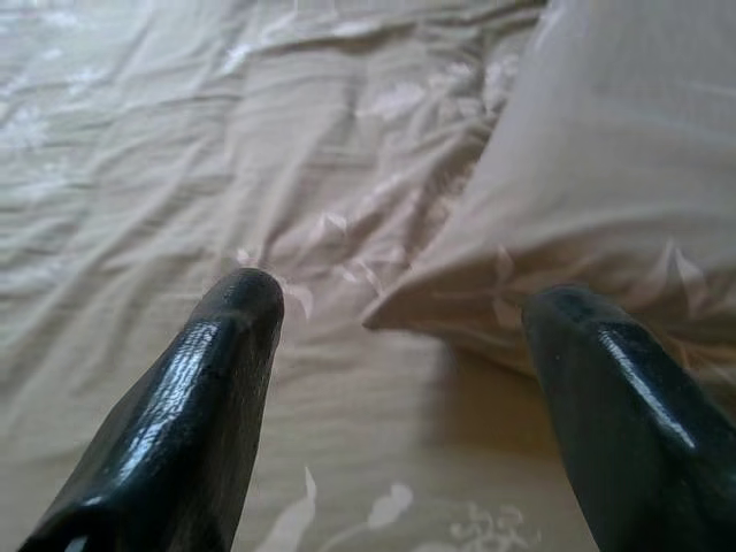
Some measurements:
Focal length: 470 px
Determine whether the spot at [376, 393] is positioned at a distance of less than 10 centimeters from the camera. No
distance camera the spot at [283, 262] Roughly 38.4 centimeters
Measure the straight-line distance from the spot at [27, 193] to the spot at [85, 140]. Roughly 8.4 centimeters
